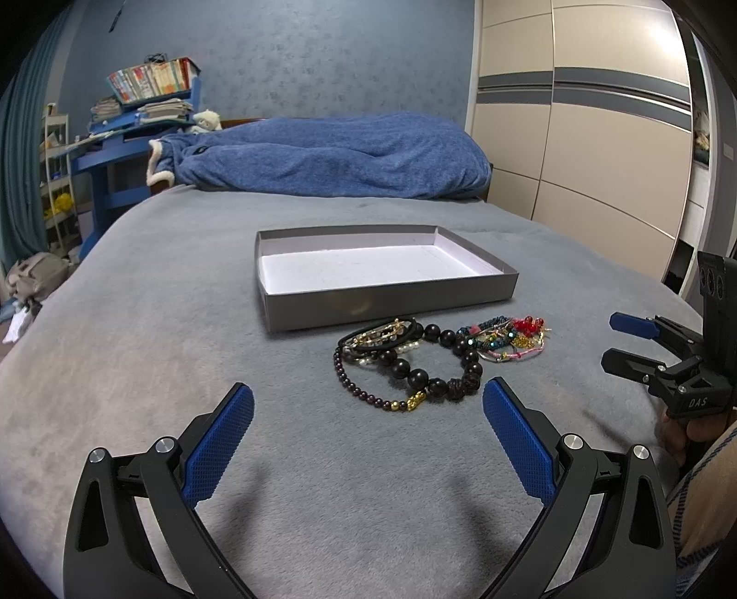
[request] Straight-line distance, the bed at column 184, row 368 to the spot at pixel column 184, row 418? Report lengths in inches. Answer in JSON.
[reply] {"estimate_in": 1.9}
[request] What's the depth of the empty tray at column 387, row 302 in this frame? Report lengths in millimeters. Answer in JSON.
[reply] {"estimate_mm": 254}
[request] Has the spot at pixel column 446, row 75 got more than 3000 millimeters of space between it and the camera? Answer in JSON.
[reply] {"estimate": false}
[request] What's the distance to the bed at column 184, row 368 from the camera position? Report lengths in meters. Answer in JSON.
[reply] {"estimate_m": 0.178}
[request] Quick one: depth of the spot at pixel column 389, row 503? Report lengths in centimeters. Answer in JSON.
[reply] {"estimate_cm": 11.5}
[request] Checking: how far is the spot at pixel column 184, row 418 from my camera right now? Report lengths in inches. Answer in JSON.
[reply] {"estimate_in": 5.5}
